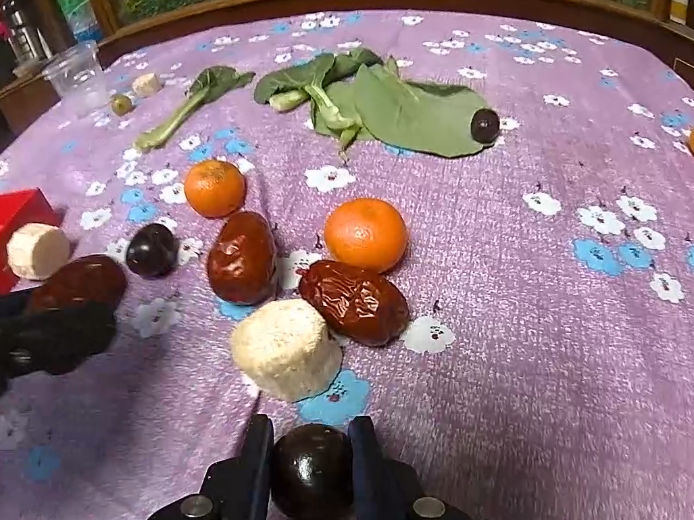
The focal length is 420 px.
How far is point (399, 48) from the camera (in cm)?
35.7
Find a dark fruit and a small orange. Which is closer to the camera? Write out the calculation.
Dark fruit: pixel (309, 458), depth: about 10.6 cm
Small orange: pixel (365, 232), depth: about 15.8 cm
Comparison: 10.6 < 15.8
Closer to the camera: dark fruit
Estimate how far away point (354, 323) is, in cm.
14.3
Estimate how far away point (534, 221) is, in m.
0.180
